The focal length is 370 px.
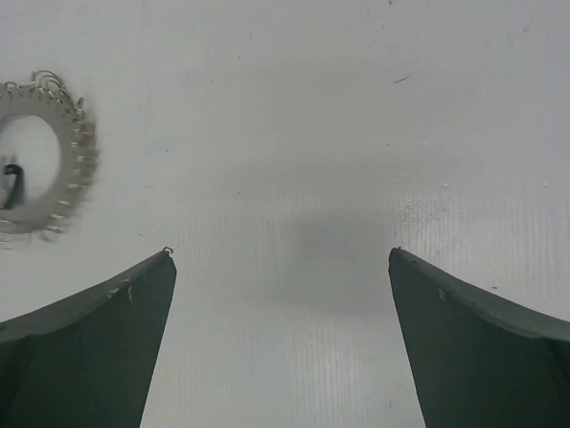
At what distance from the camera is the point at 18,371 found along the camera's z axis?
6.2 centimetres

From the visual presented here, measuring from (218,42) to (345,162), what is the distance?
0.15 metres

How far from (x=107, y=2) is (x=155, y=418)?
38.6cm

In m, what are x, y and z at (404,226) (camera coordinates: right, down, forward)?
(0.094, 0.010, 0.293)

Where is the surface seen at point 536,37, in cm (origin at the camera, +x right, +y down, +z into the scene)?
(19.0, -13.2, 27.9)

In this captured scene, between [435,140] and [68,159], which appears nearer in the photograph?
[435,140]

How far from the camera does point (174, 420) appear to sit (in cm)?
32.6

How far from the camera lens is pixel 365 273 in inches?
11.74

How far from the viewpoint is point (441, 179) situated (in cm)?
28.9

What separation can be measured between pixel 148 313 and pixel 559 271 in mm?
289

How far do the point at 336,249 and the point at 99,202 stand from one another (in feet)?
0.73

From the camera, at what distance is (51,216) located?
35.4 centimetres

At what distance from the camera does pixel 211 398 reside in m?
0.32

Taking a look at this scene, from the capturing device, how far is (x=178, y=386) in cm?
32.6

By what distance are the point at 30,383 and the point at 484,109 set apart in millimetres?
315

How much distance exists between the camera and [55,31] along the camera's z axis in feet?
1.18

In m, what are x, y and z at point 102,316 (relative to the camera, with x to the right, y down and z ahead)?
(-0.044, 0.025, 0.089)

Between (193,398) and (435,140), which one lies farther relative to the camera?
(193,398)

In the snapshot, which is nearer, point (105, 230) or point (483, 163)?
point (483, 163)

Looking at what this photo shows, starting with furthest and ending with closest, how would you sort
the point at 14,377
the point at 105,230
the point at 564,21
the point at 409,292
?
1. the point at 105,230
2. the point at 564,21
3. the point at 409,292
4. the point at 14,377

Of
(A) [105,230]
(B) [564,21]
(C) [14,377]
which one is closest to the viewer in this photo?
(C) [14,377]

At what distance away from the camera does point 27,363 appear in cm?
6.4

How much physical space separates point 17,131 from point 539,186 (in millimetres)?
464
